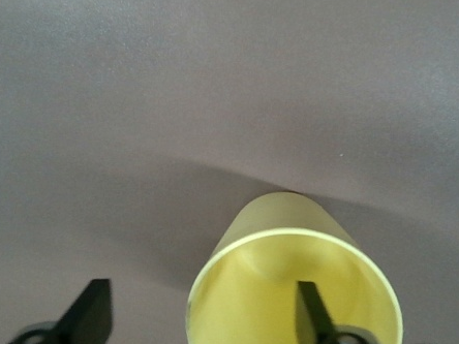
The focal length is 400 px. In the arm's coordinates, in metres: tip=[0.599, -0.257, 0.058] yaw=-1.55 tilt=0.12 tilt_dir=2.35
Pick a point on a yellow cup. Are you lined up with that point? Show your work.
Yellow cup: pixel (235, 284)
Going straight down, the gripper lands at: (202, 311)
Offset right in the image: about 0.011 m
Offset up in the image: about -0.007 m, after correcting for the viewing angle (in raw pixels, the point is above the landing spot)
Image right, in the arm's axes = (cos(yaw), sin(yaw)) = (cos(-1.55), sin(-1.55)) = (0.021, -1.000)
Image up, in the arm's axes = (-sin(yaw), cos(yaw)) = (1.000, 0.021)
Move = offset right * image right + offset up * image up = 0.011 * (0.021, -1.000) + (-0.007) * (1.000, 0.021) = (-0.007, -0.011) m
New position = tip + move = (0.599, -0.257) + (-0.007, -0.011) = (0.592, -0.268) m
Length of the move = sqrt((-0.007)^2 + (-0.011)^2) = 0.013 m
Lined up (within 0.02 m)? 0.013 < 0.02, so yes
